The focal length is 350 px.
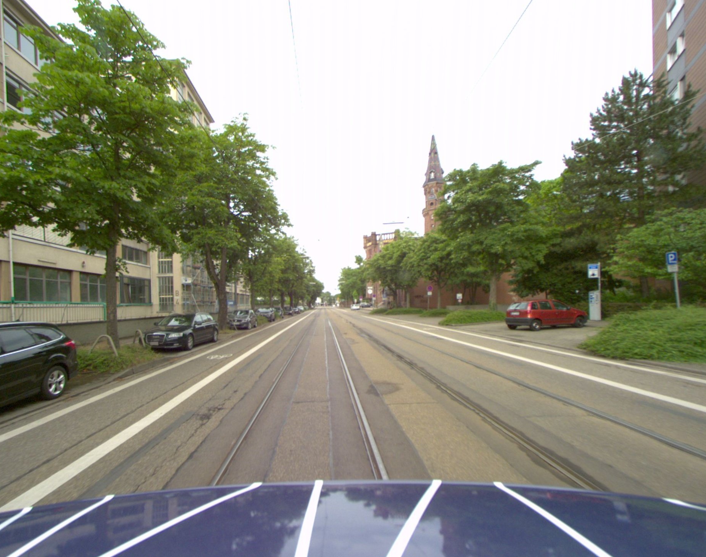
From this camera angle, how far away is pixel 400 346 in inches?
503

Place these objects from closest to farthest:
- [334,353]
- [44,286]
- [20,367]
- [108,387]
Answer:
[20,367] → [108,387] → [334,353] → [44,286]

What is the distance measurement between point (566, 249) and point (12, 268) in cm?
3382

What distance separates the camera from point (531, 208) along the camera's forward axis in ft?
82.3

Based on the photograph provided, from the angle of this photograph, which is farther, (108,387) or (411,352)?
(411,352)

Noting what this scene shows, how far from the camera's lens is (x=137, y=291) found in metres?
36.3

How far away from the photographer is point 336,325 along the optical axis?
24.3m

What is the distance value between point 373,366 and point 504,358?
3.89 metres

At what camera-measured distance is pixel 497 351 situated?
453 inches

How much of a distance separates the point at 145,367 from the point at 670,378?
12.4 meters

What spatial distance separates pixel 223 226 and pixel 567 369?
61.1ft

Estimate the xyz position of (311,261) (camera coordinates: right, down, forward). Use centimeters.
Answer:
(-789, -297, 6382)

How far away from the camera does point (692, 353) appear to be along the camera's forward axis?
8.71m

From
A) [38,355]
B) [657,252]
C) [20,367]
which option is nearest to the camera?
[20,367]

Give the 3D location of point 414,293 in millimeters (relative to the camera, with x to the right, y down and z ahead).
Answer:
(9852, 2688, 58784)

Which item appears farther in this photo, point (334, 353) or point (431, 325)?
point (431, 325)

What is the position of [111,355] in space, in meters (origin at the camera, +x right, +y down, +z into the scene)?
(-6.32, 1.99, 8.40)

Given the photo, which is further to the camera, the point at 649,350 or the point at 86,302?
the point at 86,302

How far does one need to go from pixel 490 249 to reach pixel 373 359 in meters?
15.8

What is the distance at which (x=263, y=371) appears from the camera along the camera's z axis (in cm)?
848

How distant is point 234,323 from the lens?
22.9 metres

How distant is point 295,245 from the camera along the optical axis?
1892 inches

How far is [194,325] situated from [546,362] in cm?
1208
